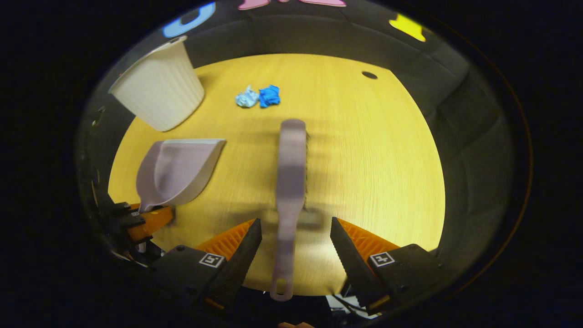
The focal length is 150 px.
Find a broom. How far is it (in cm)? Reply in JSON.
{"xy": [290, 182], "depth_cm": 16.7}
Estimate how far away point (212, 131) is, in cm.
24.2
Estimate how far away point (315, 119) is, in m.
0.246
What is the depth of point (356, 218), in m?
0.180
